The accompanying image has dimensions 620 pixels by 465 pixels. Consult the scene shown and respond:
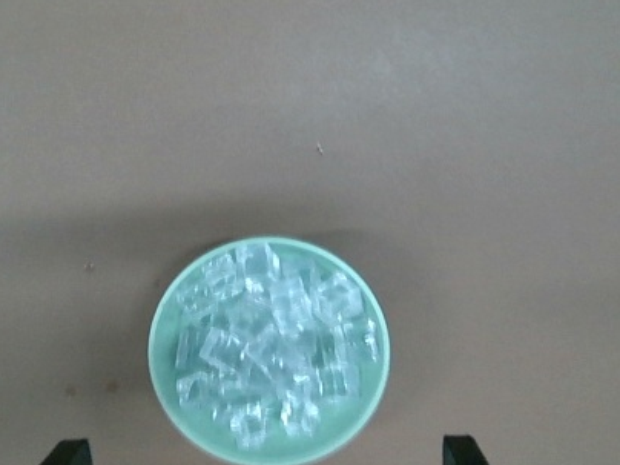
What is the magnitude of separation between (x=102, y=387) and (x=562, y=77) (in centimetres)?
35.2

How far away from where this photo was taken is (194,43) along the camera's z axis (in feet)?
1.163

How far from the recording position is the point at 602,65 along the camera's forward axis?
36.1cm

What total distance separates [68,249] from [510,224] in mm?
279

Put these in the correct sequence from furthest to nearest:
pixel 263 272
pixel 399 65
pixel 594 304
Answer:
pixel 594 304, pixel 399 65, pixel 263 272

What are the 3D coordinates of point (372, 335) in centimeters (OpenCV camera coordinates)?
(3.5, 5.8, 33.8)

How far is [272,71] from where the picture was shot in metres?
0.358

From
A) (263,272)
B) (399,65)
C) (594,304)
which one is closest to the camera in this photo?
(263,272)

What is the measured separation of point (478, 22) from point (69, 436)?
1.221 ft

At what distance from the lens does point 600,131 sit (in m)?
0.367

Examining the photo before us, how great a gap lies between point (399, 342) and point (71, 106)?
0.831 ft

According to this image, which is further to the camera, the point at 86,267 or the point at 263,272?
the point at 86,267

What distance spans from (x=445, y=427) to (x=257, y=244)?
7.29 inches

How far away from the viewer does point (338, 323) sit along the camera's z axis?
342 mm

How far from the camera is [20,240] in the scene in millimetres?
372

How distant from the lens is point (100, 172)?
1.200 feet

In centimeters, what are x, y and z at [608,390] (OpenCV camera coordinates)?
(19.9, 10.5, 39.5)

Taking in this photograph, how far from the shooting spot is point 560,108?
0.364m

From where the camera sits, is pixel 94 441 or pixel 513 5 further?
pixel 94 441

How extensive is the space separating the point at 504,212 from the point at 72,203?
0.270 meters

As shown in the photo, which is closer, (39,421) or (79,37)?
(79,37)

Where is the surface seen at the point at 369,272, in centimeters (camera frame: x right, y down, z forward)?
(3.7, 2.5, 37.9)

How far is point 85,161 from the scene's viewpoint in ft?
1.197
